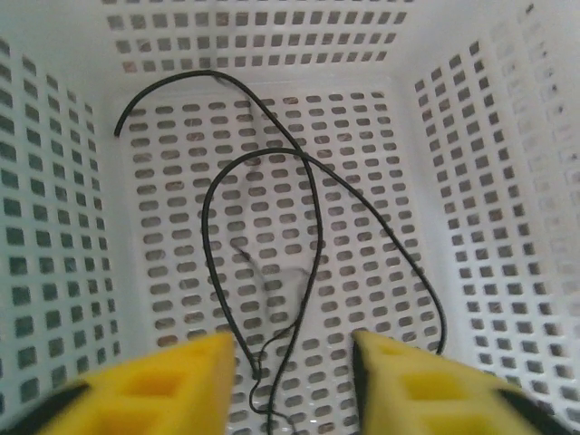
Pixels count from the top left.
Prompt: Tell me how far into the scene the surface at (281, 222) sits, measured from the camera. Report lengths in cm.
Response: ~21.7 centimetres

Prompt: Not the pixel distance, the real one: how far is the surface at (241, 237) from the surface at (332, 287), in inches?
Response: ~2.5 inches

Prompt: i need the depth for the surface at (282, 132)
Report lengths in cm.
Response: ~22.5 centimetres

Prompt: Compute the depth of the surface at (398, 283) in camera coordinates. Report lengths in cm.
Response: ~22.7 centimetres

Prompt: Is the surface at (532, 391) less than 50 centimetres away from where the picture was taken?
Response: Yep

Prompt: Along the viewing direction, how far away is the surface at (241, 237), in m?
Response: ~0.210 metres

